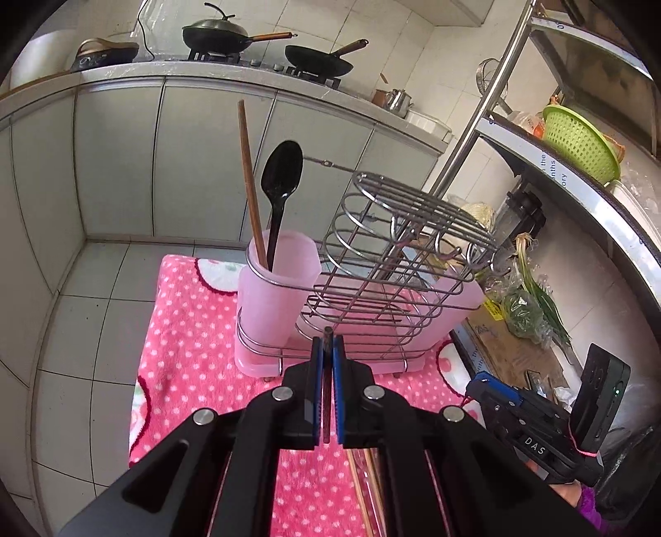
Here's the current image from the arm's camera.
[request] Tell me how far into the scene pixel 430,340 sits, measured from the camera. No need to be exact.
[reply] 13 inches
[request] Estimate how far from the lens the pink dotted towel near 194,355 is. No need to be exact.
[reply] 11 inches
[request] What distance separates the thin dark chopstick near 327,343 from the camera? No need to be exact.
[reply] 5 inches
[request] Work out how far the counter near 231,72 is from the camera's viewpoint. No need to be exact.
[reply] 22 inches
[request] Compute the depth of the black spoon near 281,182 in camera coordinates. No need to be exact.
[reply] 8 inches
[request] Which is nearest the camera out of pixel 299,93 and pixel 501,112?
[reply] pixel 501,112
[request] quick q: pixel 298,212 under 80 inches from the cam? (yes/no)
[reply] yes
[request] At what distance from the camera does pixel 348,328 appear? No need to be exact.
[reply] 14 inches
